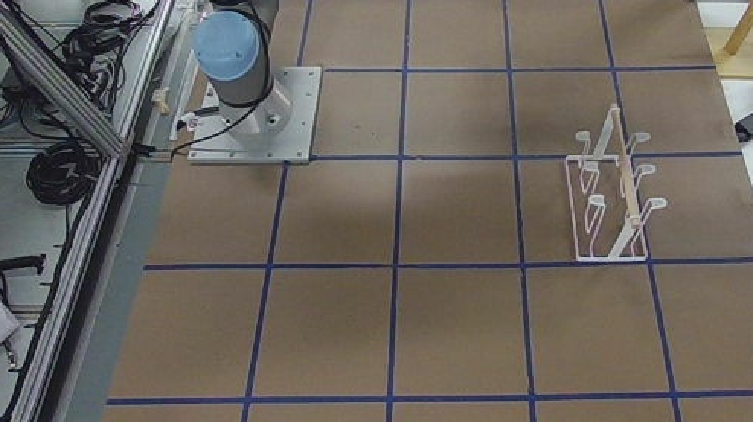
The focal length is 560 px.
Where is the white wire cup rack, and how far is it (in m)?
(608, 214), 1.110 m
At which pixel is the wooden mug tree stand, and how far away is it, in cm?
(741, 55), 139.4 cm
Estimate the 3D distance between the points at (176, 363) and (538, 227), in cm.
69.7
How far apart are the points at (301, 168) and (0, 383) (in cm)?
121.2
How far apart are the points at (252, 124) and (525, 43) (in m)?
0.65
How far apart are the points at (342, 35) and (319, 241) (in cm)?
53.3
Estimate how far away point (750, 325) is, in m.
1.00
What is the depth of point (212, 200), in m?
1.13
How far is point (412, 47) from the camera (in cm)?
133.5
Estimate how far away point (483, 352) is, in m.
0.98
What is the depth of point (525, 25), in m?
1.36
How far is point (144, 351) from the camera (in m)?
0.98
